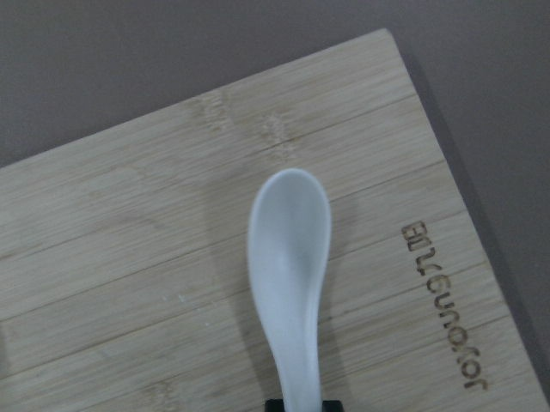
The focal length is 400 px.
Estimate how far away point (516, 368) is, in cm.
15.7
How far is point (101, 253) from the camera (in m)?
0.167
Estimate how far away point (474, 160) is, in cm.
18.3
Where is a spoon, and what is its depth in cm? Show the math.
Pixel: (289, 225)
Edge pixels: (281, 387), (292, 169)
Size in pixels = √((292 - 281)² + (387 - 169)²) = 218 px
Real size ≈ 8.4 cm
Depth = focal length · real size / size in pixels = 400 · 8.4 / 218 = 15.4 cm
